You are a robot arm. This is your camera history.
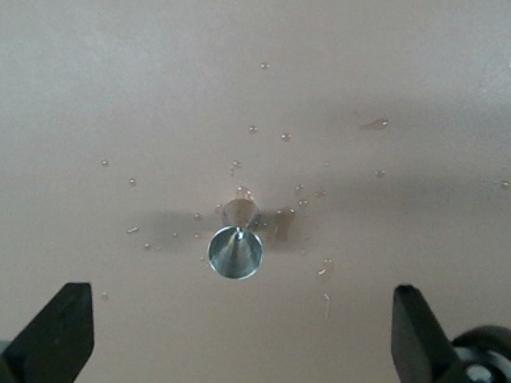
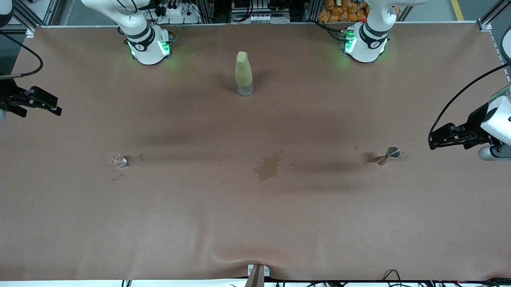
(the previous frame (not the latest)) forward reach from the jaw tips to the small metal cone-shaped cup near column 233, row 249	11.3 inches
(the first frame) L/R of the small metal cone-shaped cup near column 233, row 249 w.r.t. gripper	left
